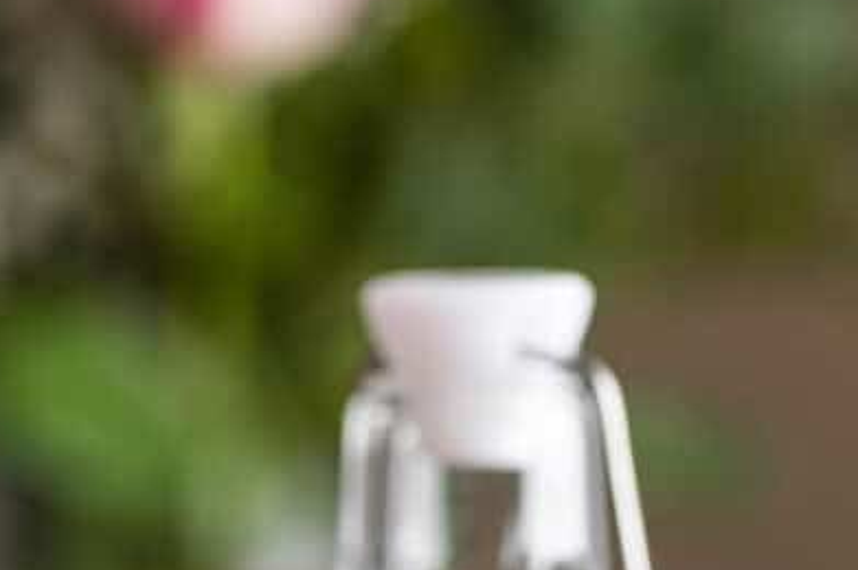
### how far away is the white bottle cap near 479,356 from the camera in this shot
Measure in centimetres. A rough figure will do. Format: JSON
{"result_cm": 69}

